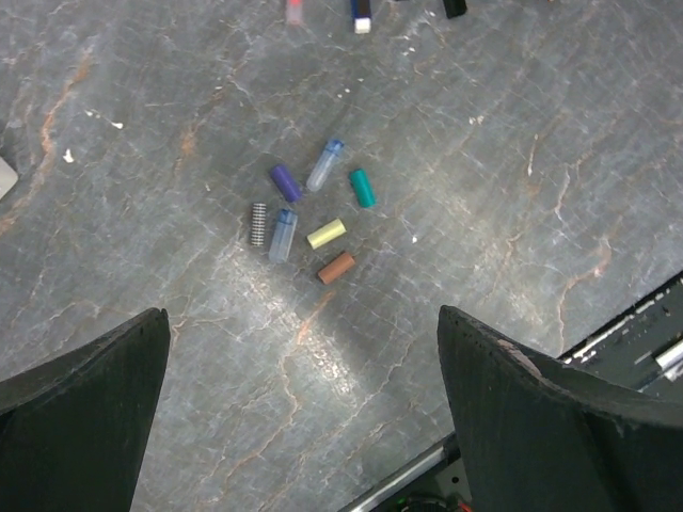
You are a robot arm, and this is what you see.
the surface at (x=673, y=221) ↔ the surface at (x=44, y=257) distance:
21 inches
estimated depth of the surface at (x=548, y=143):
15 inches
the surface at (x=673, y=221) camera distance:
16 inches
further back: the surface at (x=44, y=257) or the surface at (x=578, y=405):
the surface at (x=44, y=257)
the surface at (x=263, y=323) depth from viewpoint:
15 inches
